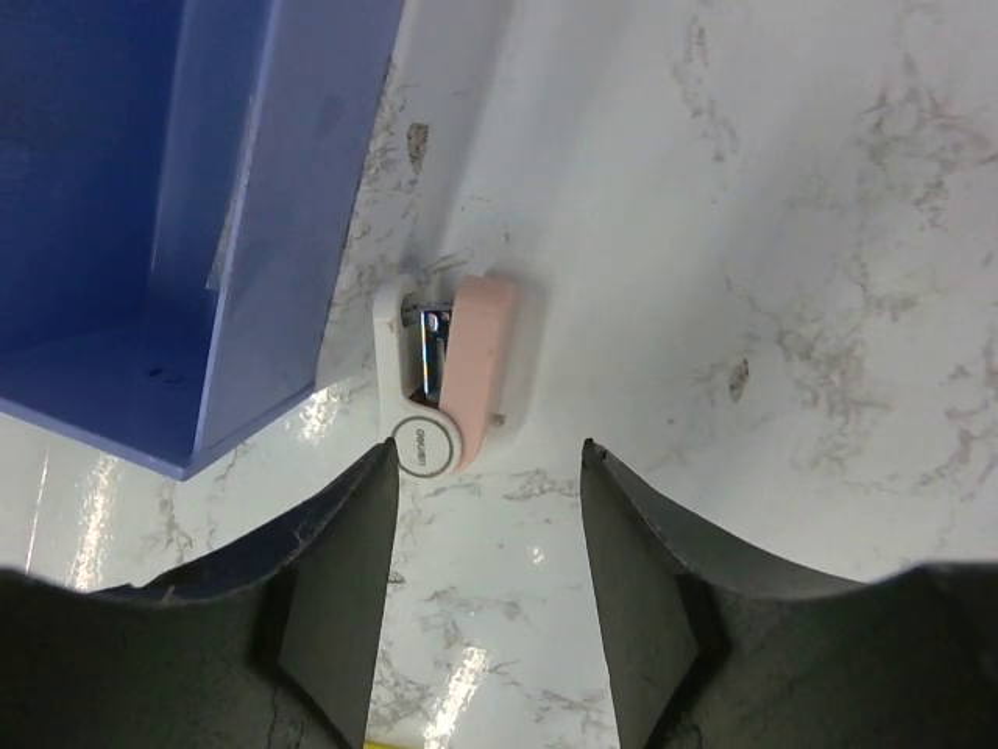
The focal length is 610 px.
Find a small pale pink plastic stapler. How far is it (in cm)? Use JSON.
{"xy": [442, 351], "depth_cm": 19.6}
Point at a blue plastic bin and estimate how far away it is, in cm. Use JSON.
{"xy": [184, 136], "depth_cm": 20.8}
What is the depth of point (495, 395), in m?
0.209
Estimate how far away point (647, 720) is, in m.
0.087
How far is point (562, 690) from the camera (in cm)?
23.9
